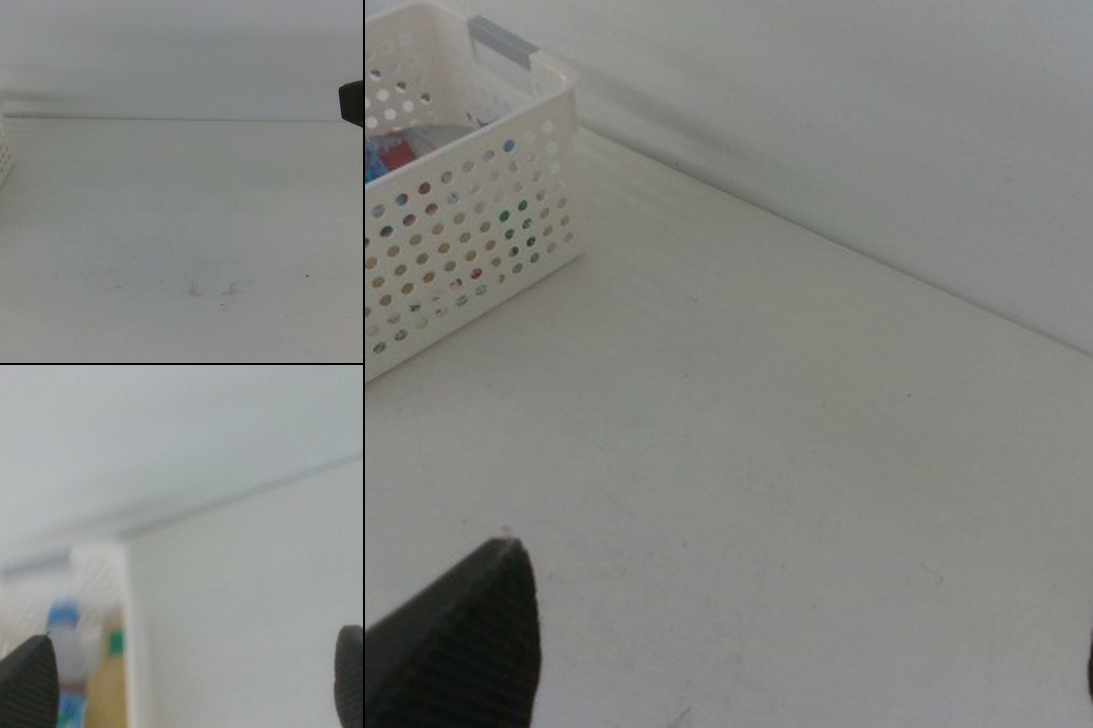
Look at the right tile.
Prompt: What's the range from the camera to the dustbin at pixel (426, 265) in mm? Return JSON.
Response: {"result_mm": 586}

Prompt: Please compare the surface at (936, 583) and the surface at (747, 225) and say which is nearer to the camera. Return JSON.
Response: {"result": "surface at (936, 583)"}

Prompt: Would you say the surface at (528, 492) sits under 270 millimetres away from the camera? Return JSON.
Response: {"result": false}

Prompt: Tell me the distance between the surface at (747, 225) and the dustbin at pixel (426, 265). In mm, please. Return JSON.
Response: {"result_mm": 257}

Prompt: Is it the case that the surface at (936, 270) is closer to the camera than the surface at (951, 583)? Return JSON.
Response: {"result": false}

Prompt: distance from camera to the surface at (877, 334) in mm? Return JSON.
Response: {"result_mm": 642}

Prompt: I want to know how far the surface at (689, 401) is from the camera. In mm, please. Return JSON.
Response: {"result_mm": 600}

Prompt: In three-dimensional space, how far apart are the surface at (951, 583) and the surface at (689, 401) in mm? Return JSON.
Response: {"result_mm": 203}

